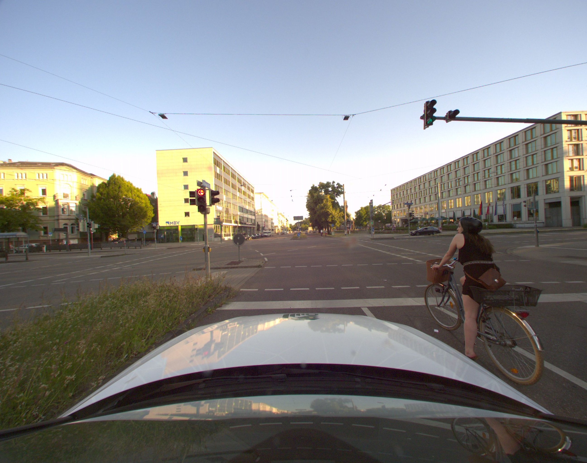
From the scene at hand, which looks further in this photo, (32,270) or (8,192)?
(8,192)

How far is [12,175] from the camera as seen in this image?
42.7 m

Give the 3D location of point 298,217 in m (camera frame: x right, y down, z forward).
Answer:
(0.28, -2.68, 46.41)

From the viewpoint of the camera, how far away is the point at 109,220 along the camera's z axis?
4421 centimetres

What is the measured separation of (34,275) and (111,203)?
4065 centimetres

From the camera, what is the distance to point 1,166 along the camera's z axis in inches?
1657

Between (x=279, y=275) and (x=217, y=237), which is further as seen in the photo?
(x=217, y=237)

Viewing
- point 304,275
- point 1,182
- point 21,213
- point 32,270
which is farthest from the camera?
point 1,182

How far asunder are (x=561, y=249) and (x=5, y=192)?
7783cm

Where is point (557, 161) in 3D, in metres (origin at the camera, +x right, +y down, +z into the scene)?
(53.40, -13.86, 45.13)

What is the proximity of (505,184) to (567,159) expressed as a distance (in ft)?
42.5

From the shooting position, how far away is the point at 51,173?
43.9 m

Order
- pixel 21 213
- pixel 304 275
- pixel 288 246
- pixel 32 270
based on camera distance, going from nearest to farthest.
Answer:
pixel 304 275
pixel 32 270
pixel 288 246
pixel 21 213

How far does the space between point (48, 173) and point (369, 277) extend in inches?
2555

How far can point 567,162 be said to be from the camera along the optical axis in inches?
1721

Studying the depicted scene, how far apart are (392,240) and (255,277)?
19.7 meters

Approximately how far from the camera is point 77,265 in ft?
49.3

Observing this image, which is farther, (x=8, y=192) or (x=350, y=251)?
(x=8, y=192)

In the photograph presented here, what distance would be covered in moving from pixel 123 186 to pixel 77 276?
4768cm

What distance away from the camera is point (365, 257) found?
12.4m

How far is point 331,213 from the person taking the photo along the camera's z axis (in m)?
57.7

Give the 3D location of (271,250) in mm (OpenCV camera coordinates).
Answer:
(-2139, 1651, 18093)

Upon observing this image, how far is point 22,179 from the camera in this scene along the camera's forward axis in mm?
42981
